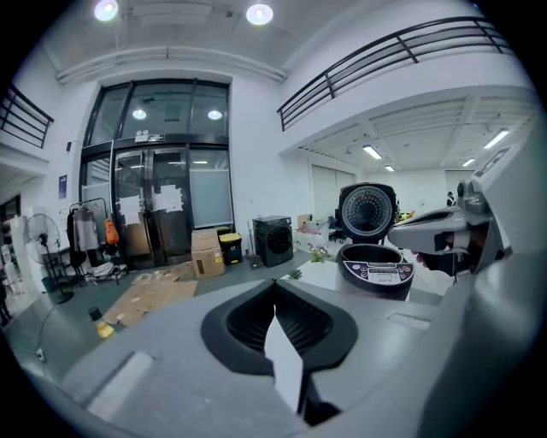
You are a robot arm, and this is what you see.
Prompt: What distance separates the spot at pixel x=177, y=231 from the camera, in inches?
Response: 90.2

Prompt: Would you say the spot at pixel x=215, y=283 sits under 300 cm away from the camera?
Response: yes

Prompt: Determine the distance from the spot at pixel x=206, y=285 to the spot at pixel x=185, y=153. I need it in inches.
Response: 100.2

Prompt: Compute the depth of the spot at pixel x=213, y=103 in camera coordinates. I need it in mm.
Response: 2375

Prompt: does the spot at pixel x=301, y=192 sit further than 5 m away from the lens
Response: no

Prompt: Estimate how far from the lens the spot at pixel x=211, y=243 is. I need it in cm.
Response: 208.7

